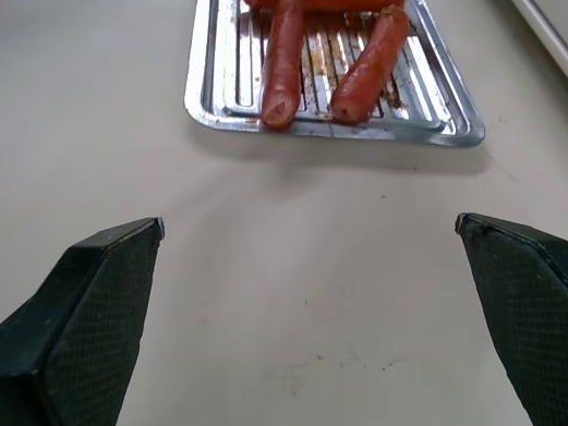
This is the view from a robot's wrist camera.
Say which is more distant from the camera: the spot at (107, 390) or the spot at (262, 193).
spot at (262, 193)
Calculate the distance from the spot at (107, 390) to the spot at (262, 193). In inches, please.
4.3
Checking: how far is the spot at (504, 272) from my camera right now in inches?
3.3
Judge whether the spot at (194, 303) lies more than 13 inches away from the camera. Write 1 for yes and 0 for no.
0
Estimate the distance from the camera to the spot at (396, 339). In inches, please.
5.7
the depth at the spot at (230, 12) in inches?
8.9
does the spot at (517, 87) sit further than 24 inches away from the lens
Write 1 for yes and 0 for no.
0
